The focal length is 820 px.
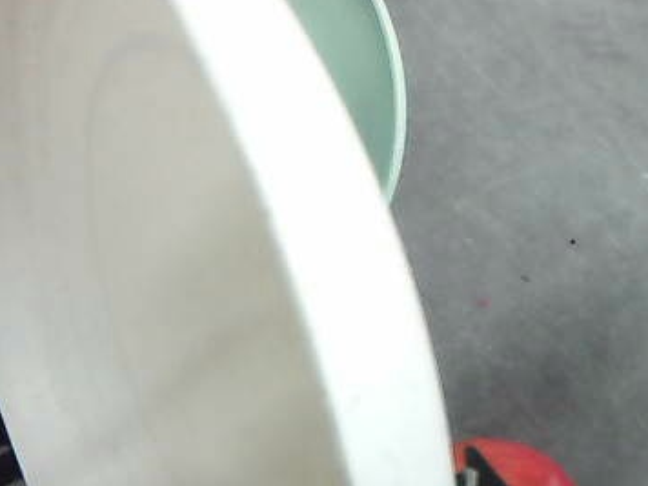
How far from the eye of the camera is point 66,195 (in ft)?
0.722

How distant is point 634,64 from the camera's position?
2.252 ft

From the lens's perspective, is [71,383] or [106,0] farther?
[71,383]

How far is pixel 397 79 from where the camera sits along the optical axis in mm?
361

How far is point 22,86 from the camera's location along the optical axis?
210 millimetres

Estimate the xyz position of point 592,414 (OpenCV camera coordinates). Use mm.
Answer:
(148, 95, 441)

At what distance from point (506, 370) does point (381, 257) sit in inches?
15.20

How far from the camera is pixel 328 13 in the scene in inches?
15.85

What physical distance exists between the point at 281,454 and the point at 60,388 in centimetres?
9.7

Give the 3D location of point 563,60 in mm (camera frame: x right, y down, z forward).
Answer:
(198, -151, 675)

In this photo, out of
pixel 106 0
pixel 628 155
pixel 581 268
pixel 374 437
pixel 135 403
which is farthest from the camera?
pixel 628 155

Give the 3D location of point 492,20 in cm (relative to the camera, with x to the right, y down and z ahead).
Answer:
(14.2, -18.8, 69.8)

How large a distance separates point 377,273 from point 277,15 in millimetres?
29

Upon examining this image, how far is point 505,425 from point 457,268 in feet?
0.361

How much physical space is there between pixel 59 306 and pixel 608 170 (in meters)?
0.452

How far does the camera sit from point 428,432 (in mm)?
89

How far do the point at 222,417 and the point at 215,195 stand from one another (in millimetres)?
54

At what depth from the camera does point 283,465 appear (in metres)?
0.168

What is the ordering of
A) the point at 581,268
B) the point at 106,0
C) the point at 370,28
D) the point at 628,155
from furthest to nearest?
1. the point at 628,155
2. the point at 581,268
3. the point at 370,28
4. the point at 106,0

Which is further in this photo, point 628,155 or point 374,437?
point 628,155

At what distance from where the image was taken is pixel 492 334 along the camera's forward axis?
471 mm

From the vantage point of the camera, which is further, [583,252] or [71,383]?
[583,252]

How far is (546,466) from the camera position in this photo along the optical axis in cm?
33.9
